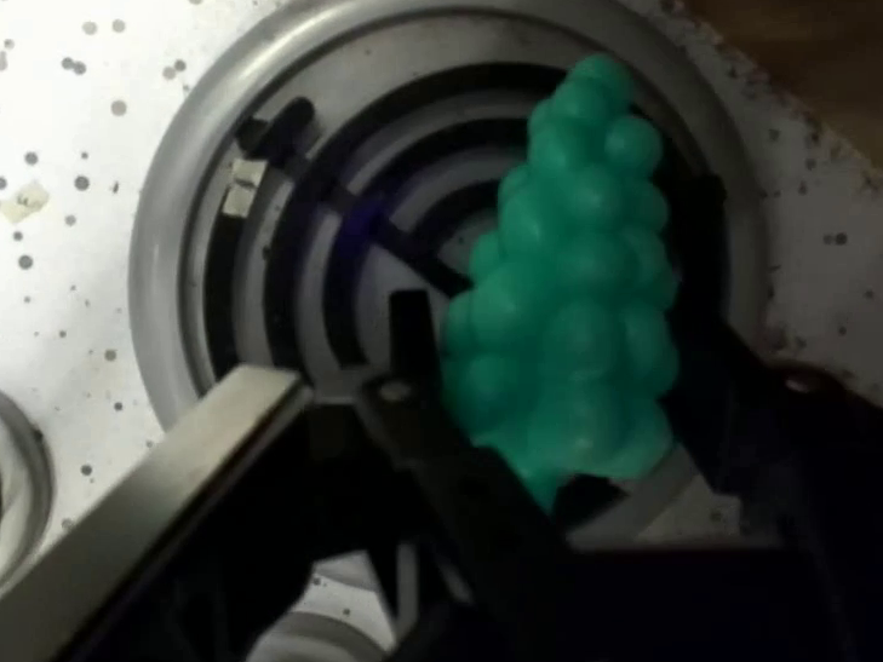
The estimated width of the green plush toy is 3.5cm.
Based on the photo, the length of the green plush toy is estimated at 7.2cm.
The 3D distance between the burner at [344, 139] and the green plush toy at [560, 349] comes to 6.5cm.
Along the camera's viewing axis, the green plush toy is 14.4cm out.
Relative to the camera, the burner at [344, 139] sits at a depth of 18.2cm.
